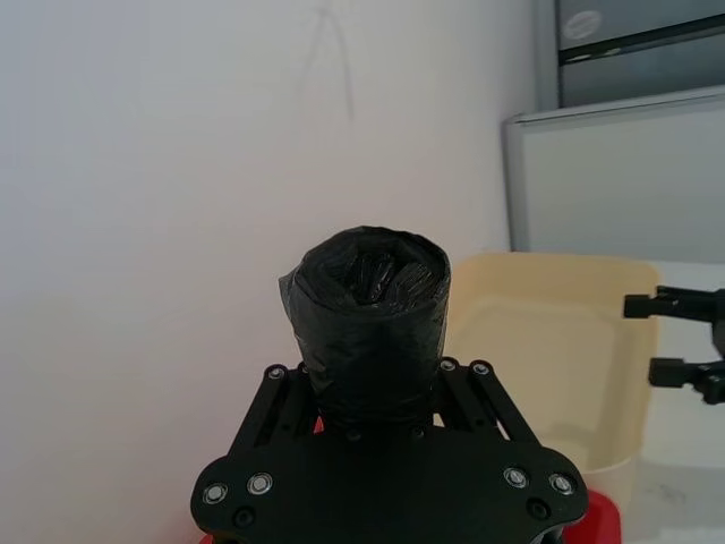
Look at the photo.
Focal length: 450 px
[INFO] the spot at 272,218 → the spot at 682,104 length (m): 0.660
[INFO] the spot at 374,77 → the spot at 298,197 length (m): 0.180
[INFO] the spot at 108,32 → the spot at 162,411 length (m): 0.246
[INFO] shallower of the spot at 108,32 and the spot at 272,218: spot at 108,32
